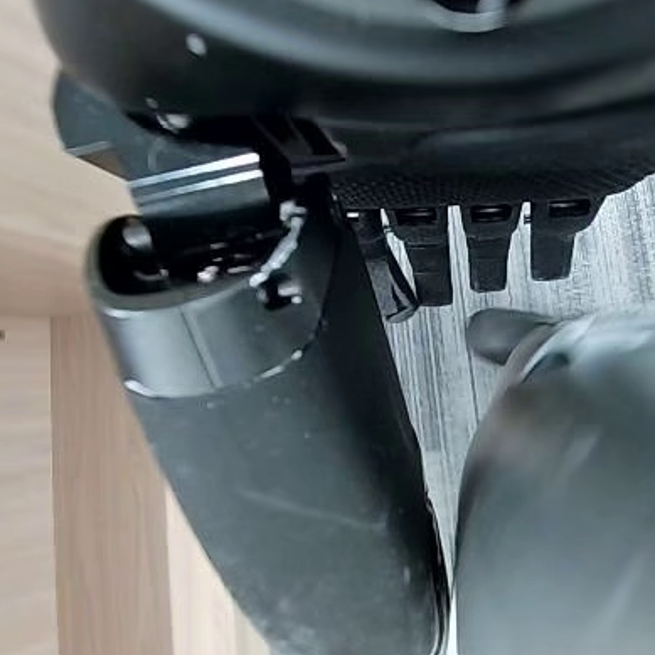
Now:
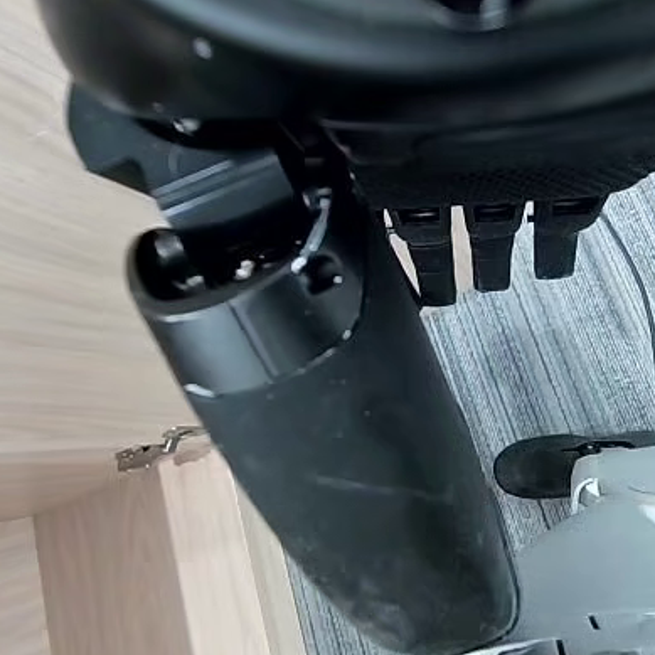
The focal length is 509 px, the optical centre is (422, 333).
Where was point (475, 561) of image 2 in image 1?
on the gripper
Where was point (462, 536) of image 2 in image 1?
on the gripper
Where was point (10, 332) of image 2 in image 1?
[7, 102]
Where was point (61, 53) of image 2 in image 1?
on the gripper
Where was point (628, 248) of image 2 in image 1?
hidden
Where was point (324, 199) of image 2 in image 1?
on the gripper
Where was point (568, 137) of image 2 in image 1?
on the gripper
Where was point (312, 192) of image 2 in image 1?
on the gripper
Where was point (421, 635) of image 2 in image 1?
on the gripper
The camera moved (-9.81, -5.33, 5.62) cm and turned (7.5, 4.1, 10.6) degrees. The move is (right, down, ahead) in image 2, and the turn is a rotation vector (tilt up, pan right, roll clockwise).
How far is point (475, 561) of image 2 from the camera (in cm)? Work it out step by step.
Same point in image 1: it moves with the camera, so can't triangulate
Depth by eye: about 8.7 cm
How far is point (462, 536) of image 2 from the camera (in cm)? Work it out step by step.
Same point in image 1: it moves with the camera, so can't triangulate
Depth by eye: about 8.2 cm
